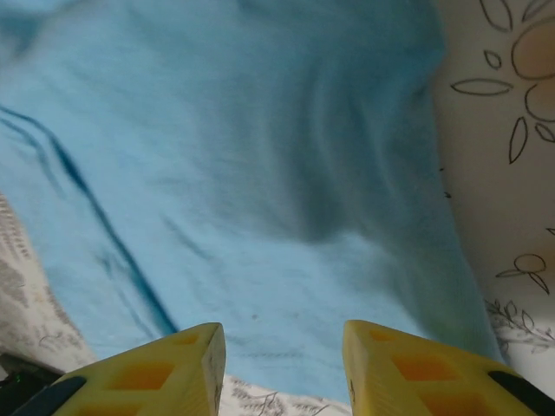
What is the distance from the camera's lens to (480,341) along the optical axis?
0.095 metres

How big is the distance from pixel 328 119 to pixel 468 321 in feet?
0.227

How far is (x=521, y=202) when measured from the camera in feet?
0.257

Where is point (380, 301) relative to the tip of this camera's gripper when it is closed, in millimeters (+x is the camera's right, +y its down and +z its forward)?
(30, -6, 12)

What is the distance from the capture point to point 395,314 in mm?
105

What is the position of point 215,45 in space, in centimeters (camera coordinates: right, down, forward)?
(-1.8, -4.4, 9.2)

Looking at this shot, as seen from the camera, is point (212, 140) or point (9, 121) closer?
point (212, 140)

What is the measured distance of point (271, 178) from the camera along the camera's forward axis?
0.341ft

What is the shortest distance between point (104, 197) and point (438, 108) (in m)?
0.141

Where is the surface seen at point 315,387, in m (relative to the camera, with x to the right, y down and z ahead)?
(0.015, 0.077, 0.143)

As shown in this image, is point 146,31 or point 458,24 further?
point 146,31

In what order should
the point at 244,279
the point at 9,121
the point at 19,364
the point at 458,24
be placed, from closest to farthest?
the point at 458,24, the point at 244,279, the point at 9,121, the point at 19,364

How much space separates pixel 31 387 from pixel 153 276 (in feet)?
1.208

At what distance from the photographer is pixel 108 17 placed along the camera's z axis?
10.3 cm

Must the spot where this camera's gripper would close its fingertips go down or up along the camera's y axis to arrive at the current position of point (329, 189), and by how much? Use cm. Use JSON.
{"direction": "up", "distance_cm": 4.1}

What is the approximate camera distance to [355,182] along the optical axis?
93mm

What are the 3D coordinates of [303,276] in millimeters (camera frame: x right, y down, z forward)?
(8, 23, 115)

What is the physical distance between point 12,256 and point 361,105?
299 millimetres

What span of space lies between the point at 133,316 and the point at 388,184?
163mm

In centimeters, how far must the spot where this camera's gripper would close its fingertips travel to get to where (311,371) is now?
5.5

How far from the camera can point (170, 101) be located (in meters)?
0.108

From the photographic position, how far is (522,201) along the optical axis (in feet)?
0.256

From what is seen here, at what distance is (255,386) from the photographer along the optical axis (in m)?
0.175

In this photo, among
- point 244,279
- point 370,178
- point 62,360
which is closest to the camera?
point 370,178

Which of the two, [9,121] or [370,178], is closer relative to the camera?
[370,178]

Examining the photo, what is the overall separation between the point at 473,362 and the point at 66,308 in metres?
0.254

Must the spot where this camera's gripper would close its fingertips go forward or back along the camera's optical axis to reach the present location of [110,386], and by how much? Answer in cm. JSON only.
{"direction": "back", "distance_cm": 3.2}
